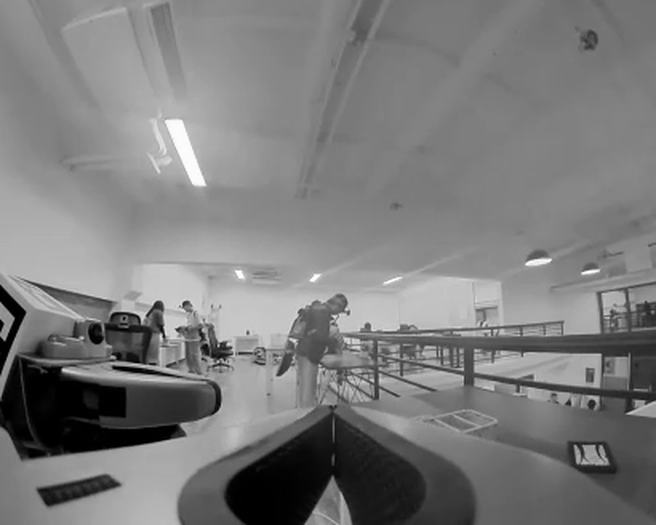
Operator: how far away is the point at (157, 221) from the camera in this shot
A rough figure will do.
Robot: 3.8 metres.
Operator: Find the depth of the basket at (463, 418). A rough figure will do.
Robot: 0.6 metres.
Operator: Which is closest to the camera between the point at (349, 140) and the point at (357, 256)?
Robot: The point at (349, 140).
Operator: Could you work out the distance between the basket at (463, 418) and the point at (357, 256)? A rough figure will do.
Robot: 3.9 metres.
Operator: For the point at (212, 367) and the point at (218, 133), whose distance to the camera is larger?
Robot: The point at (212, 367).
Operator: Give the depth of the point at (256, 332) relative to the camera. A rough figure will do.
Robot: 5.6 metres.
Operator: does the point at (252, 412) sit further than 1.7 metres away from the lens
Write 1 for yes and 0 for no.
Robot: 1
